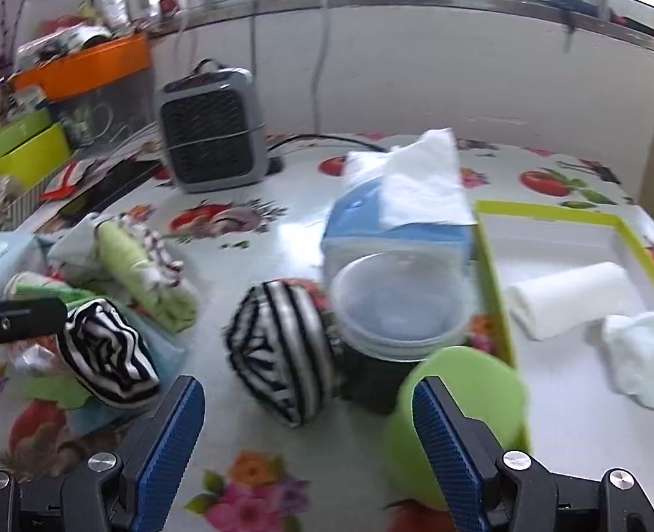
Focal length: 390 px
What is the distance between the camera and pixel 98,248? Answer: 0.276 m.
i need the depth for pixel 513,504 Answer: 0.061 m.
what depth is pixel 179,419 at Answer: 0.090 m.
